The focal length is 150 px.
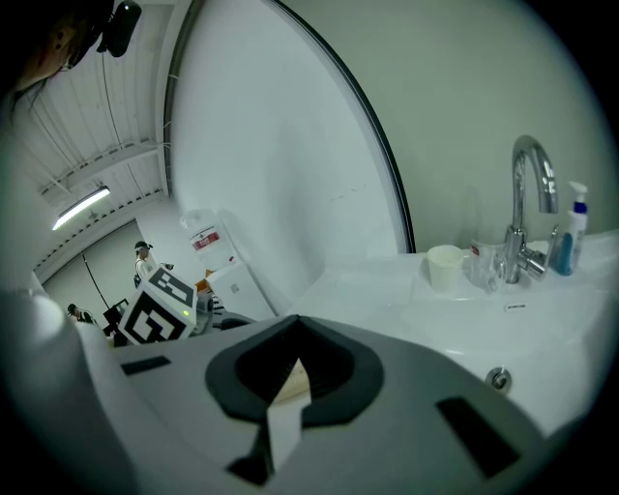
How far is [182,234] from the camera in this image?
272.8cm

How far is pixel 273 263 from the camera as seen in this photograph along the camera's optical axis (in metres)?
0.79

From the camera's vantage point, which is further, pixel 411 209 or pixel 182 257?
pixel 182 257

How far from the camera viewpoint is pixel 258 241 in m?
0.78

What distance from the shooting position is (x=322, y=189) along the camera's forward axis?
0.41 metres

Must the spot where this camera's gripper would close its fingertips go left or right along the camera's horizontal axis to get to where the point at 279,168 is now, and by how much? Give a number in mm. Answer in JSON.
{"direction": "left", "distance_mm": 90}

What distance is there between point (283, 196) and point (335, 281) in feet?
1.14

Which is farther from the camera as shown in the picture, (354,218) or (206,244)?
(206,244)

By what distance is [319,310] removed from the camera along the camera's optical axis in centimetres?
35.4

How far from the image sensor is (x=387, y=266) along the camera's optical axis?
0.36 m

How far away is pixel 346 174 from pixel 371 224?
0.15 meters

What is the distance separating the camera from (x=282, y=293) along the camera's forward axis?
0.90 metres

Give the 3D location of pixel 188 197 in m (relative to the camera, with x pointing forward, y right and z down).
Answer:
(1.511, -1.514, -0.626)

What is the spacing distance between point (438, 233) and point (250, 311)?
1172mm

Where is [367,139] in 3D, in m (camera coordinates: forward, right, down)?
(0.285, 0.141, -0.253)

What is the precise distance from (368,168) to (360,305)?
1.076 ft

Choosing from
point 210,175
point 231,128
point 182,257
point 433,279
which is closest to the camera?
point 433,279

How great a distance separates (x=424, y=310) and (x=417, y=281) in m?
0.07

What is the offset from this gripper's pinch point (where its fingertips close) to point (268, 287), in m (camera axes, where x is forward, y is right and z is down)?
(0.898, -0.268, 0.239)

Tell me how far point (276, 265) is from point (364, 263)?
0.50 metres

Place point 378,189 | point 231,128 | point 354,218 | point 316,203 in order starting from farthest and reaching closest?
point 231,128 > point 316,203 > point 354,218 > point 378,189

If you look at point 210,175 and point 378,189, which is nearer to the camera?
point 378,189

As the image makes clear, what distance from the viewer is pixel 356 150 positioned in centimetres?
30.2

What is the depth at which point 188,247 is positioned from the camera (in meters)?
2.80

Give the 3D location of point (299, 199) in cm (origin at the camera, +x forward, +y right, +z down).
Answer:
(47.9, -2.6, -15.9)

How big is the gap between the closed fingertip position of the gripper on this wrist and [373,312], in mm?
259

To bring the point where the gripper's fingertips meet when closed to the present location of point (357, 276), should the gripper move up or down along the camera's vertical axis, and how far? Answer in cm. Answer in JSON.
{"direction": "down", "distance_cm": 3.5}
